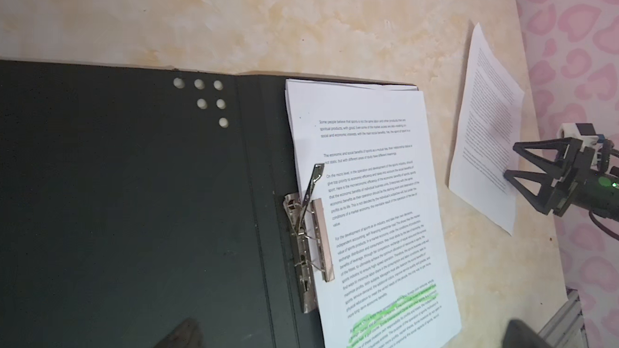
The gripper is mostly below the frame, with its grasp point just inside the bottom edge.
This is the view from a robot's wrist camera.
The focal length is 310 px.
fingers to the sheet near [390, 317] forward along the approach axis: 174 mm
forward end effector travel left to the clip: 166 mm
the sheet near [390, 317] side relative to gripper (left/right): right
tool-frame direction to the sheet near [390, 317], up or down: down
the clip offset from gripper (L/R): left by 38 mm
